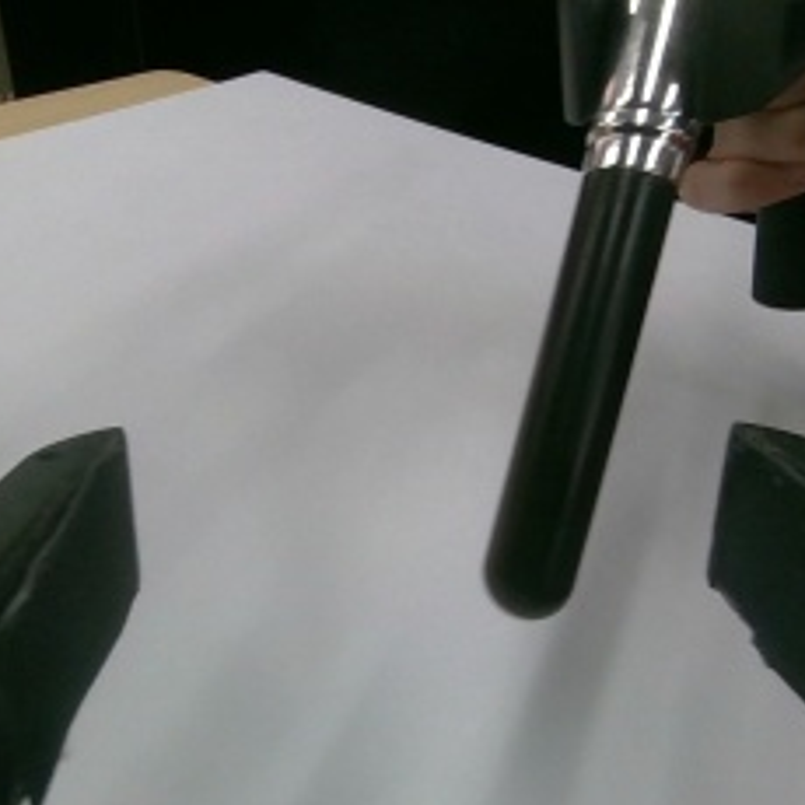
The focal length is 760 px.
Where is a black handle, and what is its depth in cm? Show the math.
Pixel: (624, 201)
Endpoints: (520, 615), (633, 174)
Size in pixels = √((633 - 520)² + (615 - 174)²) = 455 px
True size ≈ 7.7 cm
Distance from the camera = focal length · true size / size in pixels = 760 · 7.7 / 455 = 12.9 cm
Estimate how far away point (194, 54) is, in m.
1.331
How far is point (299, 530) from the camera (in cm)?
23.7
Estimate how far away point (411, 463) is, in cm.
26.9
